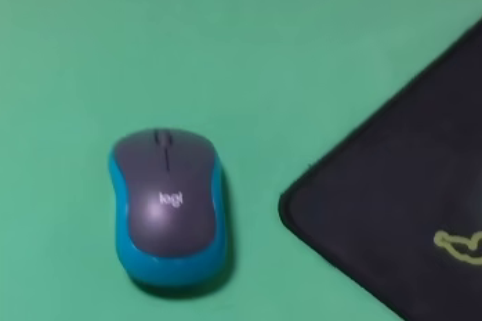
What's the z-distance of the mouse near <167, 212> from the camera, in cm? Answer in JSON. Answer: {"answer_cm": 40.3}
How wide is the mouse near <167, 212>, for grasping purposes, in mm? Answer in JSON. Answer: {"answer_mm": 55}
